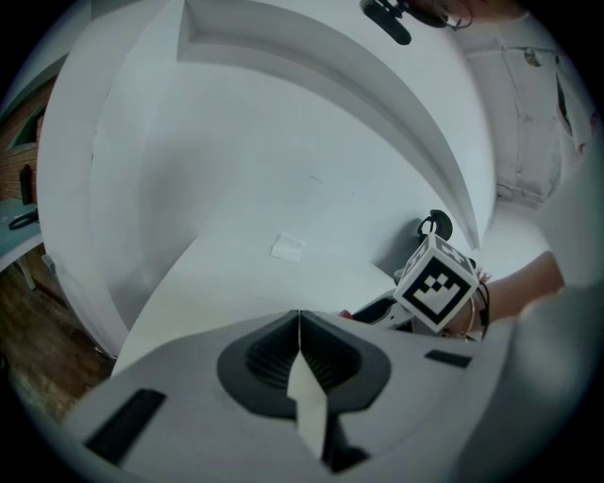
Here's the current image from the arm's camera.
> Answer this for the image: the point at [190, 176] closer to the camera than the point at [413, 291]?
No.
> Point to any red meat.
The camera can't see the red meat from here.
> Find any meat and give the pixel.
I can't see the meat here.
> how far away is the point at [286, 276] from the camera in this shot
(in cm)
About 38 cm.
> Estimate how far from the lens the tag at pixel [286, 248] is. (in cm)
About 52 cm.
